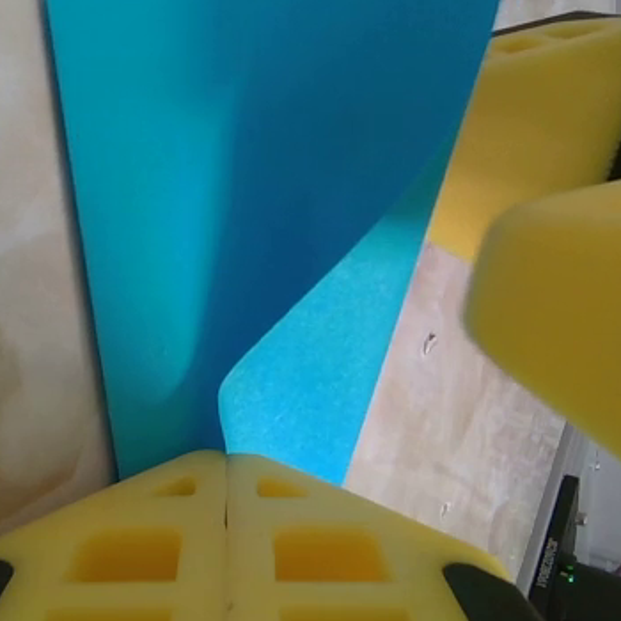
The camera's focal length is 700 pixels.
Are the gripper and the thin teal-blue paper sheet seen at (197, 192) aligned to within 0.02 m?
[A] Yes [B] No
[B]
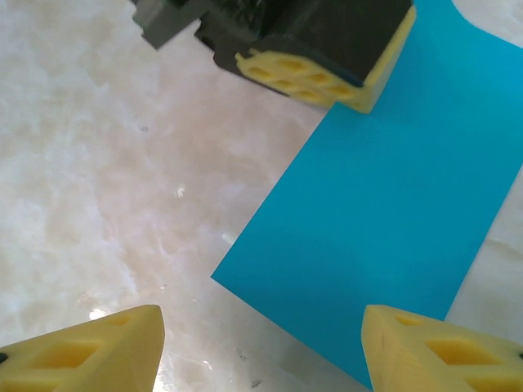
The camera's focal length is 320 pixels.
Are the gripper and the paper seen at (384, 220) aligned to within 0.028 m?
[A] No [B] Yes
[A]
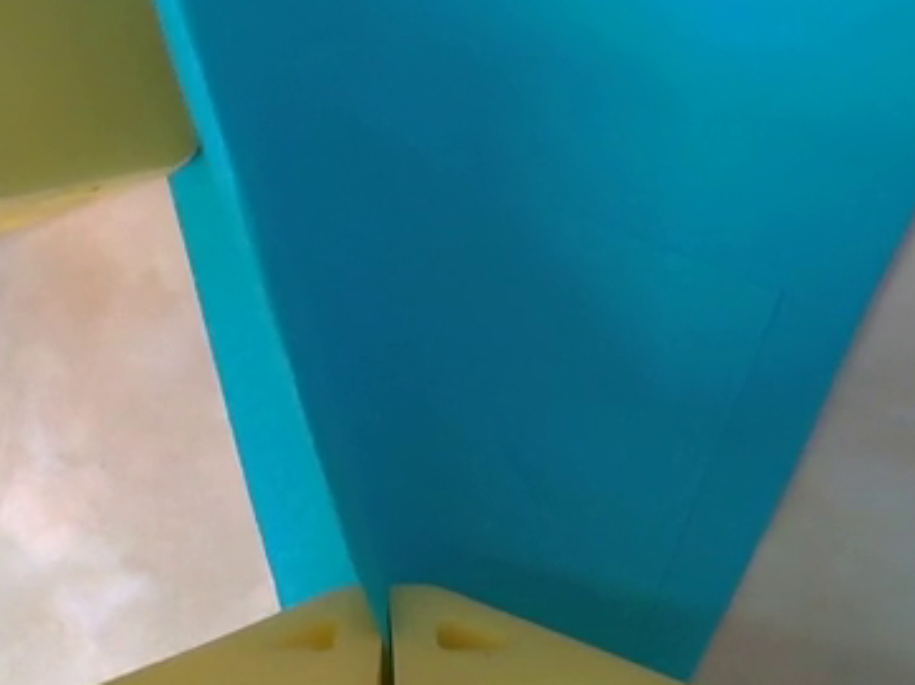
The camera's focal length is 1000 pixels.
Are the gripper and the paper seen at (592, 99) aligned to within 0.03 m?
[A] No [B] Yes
[A]
